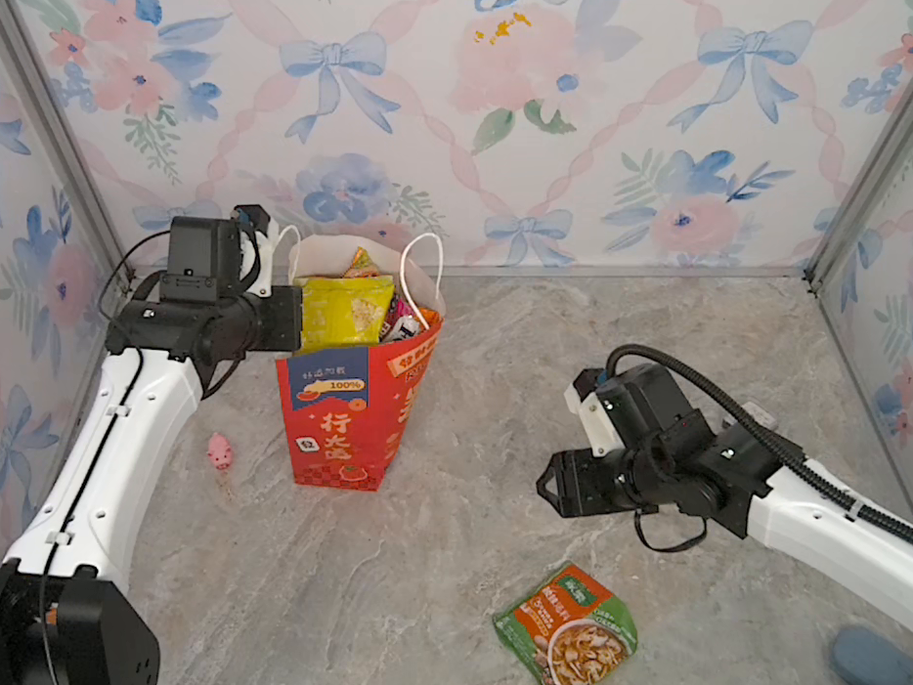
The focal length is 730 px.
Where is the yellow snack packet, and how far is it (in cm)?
(337, 312), 86.5 cm
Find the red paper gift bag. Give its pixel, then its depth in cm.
(351, 410), 85.8 cm
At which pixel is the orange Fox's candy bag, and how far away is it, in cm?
(400, 321), 87.5 cm
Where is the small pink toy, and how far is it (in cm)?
(220, 450), 98.7 cm
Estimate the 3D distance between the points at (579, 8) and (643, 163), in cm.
27.3
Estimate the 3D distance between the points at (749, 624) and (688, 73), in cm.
71.6
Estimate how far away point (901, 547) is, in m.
0.484
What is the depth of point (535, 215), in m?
1.187
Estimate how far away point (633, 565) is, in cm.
91.4
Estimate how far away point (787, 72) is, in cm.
99.5
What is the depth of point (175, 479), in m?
0.993
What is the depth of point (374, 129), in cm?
106.5
